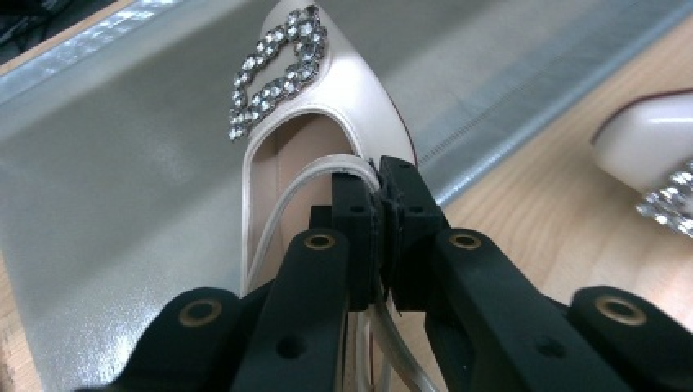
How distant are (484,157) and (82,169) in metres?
0.239

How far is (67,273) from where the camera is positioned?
191 millimetres

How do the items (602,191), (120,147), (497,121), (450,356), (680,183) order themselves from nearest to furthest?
(450,356), (680,183), (602,191), (497,121), (120,147)

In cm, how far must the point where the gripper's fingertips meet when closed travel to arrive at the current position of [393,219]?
2.3

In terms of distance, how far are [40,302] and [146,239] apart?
62 mm

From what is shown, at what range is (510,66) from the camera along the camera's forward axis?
214 millimetres

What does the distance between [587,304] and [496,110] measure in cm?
16.3

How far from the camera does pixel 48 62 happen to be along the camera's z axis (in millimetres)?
258

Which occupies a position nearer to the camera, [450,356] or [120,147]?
[450,356]

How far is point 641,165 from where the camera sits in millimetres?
137

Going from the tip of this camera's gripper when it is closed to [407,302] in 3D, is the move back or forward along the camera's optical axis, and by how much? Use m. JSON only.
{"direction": "back", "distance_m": 0.018}

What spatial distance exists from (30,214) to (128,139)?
7.0cm

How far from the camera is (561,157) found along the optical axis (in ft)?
0.618

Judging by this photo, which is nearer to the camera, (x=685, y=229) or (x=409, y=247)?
(x=409, y=247)

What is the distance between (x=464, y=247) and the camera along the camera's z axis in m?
0.077

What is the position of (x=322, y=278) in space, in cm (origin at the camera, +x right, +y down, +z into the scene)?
(-0.5, 1.6, 6.8)

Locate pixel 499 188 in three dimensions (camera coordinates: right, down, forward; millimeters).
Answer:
(80, -4, 185)

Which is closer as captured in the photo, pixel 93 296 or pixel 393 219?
pixel 393 219

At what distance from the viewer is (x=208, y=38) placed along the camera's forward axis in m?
0.251

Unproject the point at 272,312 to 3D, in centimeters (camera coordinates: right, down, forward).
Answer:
(-1.2, 1.9, 5.9)

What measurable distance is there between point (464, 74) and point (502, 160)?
0.062m

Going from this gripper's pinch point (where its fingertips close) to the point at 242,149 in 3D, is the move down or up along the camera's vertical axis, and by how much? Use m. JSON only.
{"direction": "up", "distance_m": 0.023}

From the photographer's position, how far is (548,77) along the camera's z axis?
0.208m

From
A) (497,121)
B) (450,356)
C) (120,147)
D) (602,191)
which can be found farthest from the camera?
(120,147)

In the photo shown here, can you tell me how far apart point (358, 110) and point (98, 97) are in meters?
0.208

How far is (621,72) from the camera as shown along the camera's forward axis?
0.205 m

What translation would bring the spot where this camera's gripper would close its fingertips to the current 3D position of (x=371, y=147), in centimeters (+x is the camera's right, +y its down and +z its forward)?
(0.4, -1.3, 1.9)
